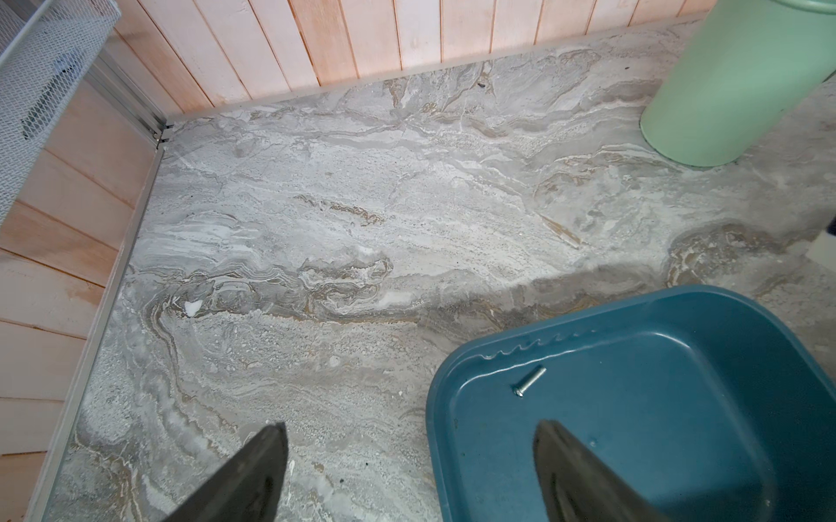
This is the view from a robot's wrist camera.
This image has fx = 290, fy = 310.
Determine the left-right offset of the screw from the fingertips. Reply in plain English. Looks like 0.096m right.
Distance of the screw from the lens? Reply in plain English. Close to 0.249m.
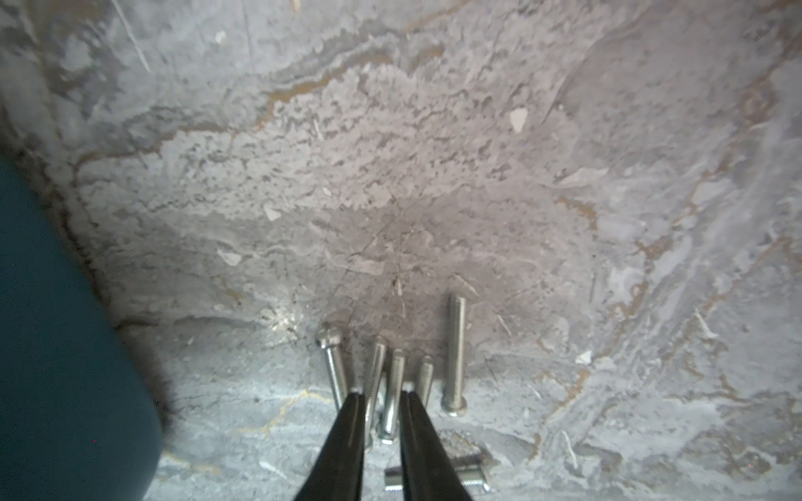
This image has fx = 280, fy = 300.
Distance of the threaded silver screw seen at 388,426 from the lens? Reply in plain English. Close to 0.108m.
